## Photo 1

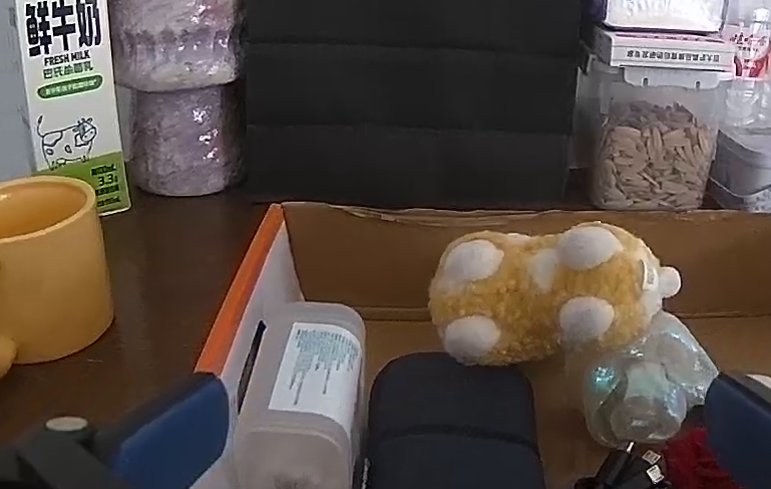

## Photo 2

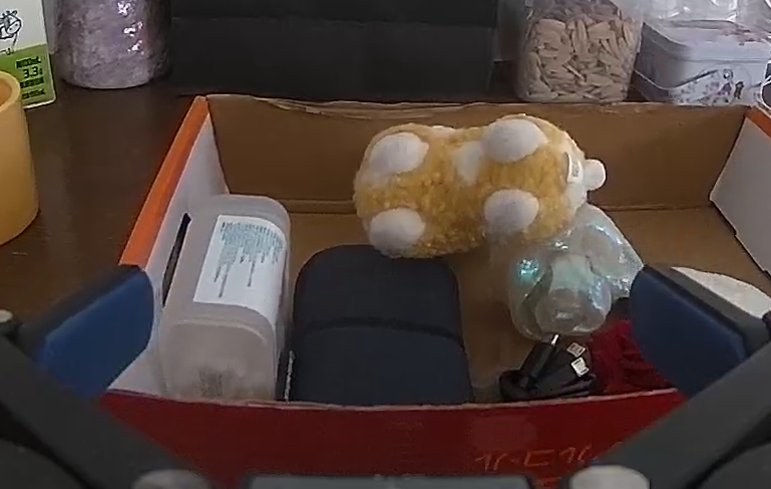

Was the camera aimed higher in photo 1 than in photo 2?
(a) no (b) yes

b

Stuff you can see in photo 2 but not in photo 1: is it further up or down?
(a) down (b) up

a

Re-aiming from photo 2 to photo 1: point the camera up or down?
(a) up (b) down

a

